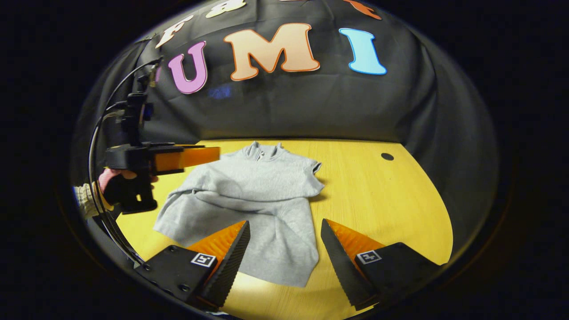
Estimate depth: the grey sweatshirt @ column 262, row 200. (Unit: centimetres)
31.0 centimetres
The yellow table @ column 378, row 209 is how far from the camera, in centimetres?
26.3 centimetres
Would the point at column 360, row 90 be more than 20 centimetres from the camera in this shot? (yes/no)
Yes
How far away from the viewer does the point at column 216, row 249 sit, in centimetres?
8.0 centimetres
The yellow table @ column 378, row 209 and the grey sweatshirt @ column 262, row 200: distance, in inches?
10.7 inches
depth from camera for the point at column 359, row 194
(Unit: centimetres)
31.2 centimetres
